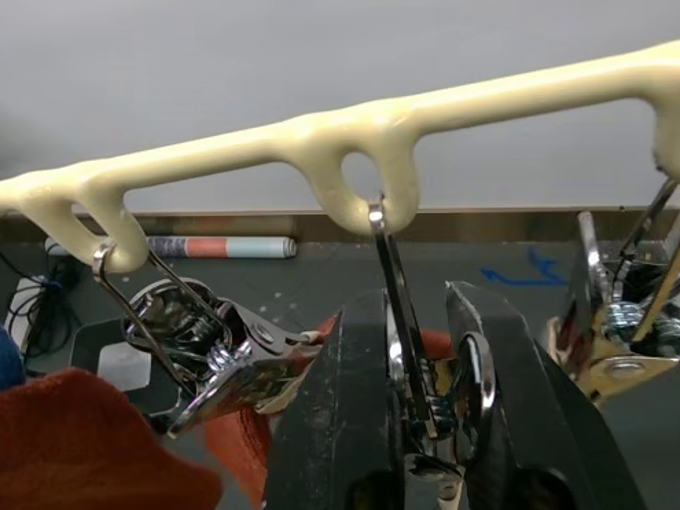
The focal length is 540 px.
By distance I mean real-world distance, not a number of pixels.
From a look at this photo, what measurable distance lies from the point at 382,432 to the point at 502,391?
0.017m

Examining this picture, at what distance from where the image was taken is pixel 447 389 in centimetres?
9.3

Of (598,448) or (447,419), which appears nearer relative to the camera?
(598,448)

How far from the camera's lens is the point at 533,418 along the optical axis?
0.212ft

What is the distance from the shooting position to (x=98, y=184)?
0.094 m

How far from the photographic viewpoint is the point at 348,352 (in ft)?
0.250

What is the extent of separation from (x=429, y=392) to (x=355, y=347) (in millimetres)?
22

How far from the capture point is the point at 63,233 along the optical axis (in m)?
0.103

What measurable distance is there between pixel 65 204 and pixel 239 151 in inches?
1.48

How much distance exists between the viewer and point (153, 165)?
0.091 metres

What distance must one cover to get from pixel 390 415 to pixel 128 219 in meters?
0.063

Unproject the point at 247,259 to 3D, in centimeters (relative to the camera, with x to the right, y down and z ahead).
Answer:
(-19.3, 0.9, 114.7)

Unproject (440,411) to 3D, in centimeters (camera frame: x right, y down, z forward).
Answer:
(1.7, 2.6, 8.8)

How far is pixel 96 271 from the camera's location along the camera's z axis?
0.348ft

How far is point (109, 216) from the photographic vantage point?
9.8 cm

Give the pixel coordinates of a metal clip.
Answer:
[425, 393]
